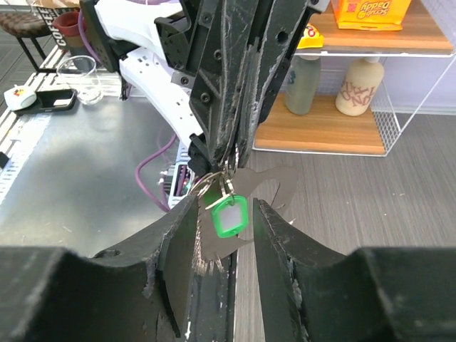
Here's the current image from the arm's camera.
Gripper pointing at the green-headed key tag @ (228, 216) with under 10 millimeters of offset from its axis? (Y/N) N
